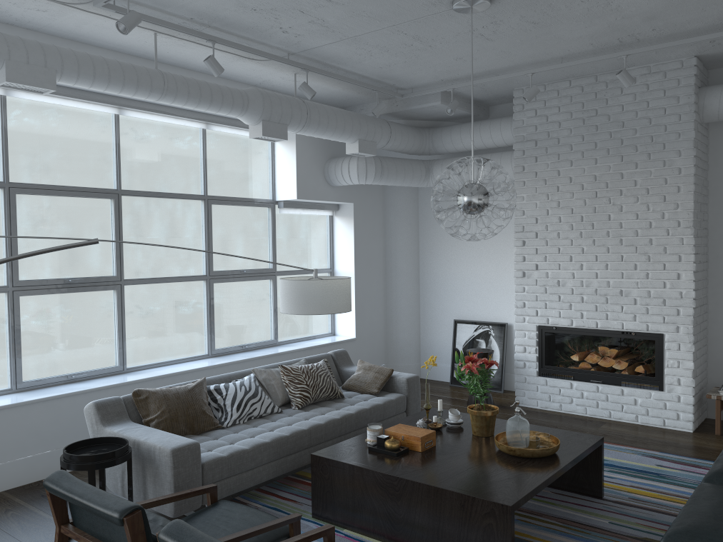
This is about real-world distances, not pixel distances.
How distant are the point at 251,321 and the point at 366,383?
71.4 feet

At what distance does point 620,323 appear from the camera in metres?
5.81

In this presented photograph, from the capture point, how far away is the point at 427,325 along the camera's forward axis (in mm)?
7830

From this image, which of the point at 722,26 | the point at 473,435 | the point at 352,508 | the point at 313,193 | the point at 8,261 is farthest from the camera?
the point at 313,193

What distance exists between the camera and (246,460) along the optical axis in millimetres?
3956

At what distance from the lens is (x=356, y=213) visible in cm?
740

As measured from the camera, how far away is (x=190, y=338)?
24266 millimetres

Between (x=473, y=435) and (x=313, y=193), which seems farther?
(x=313, y=193)

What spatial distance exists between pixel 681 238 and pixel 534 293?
1.44 metres

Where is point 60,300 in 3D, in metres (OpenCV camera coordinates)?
(-9.29, 0.90, 19.56)

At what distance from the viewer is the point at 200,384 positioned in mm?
4514

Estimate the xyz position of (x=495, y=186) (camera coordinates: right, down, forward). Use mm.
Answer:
(828, -525, 3914)

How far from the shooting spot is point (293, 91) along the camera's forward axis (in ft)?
20.8

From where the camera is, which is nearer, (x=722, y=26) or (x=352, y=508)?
(x=352, y=508)

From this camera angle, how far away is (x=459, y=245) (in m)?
7.51

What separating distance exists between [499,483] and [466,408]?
3.12 meters

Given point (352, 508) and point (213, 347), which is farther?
point (213, 347)

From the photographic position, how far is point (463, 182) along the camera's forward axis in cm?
404

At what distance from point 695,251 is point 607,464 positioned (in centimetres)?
203

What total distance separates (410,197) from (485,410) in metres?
4.08

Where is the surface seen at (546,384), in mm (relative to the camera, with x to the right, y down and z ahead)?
(1840, 1127, 6288)

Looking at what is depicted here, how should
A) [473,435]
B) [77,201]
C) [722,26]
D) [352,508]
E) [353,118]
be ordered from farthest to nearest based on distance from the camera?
[77,201], [353,118], [722,26], [473,435], [352,508]

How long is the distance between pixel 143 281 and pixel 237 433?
1.97 metres
